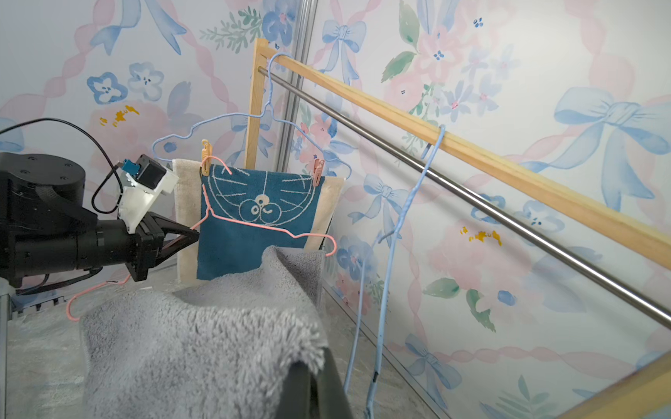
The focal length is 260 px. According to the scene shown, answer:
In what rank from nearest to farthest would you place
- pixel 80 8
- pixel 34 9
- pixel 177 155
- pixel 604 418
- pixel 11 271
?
pixel 604 418, pixel 11 271, pixel 34 9, pixel 80 8, pixel 177 155

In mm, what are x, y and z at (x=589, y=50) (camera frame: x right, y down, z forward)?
(370, -217, 410)

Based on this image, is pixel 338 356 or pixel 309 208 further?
pixel 338 356

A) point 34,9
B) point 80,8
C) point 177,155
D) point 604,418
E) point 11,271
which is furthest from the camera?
point 177,155

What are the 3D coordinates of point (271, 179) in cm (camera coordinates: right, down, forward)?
(-13.5, -5.7, 52.5)

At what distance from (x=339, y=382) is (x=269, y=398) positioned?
2.4 centimetres

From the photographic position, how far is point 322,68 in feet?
2.427

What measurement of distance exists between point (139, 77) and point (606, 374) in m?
1.003

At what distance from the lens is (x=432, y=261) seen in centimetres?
62.9

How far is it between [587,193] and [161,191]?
640 millimetres

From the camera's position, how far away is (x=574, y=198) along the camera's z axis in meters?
0.186

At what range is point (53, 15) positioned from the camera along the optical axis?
15.46 inches

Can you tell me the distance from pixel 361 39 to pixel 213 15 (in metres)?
0.343

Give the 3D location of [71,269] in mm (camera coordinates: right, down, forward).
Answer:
(-313, 66, 283)

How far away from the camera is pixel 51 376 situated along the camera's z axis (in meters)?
0.461

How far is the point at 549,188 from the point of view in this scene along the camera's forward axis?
0.195 m

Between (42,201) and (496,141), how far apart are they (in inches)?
25.58

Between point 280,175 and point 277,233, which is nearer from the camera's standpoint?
point 280,175

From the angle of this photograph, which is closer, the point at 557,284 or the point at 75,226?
the point at 75,226

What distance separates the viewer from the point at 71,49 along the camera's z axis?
0.425m

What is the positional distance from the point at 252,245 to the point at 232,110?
36.7cm

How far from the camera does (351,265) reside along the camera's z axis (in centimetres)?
80.9

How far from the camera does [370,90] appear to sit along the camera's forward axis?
2.147 ft
